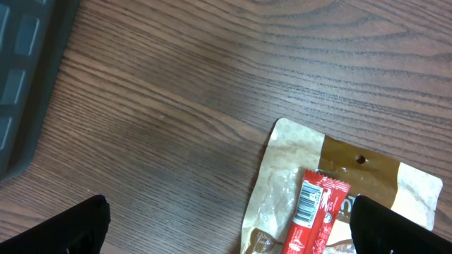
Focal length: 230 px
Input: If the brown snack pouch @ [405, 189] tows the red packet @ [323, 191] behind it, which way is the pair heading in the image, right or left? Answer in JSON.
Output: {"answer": "right"}
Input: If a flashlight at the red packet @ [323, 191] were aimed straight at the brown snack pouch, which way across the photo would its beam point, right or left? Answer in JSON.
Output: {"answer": "right"}
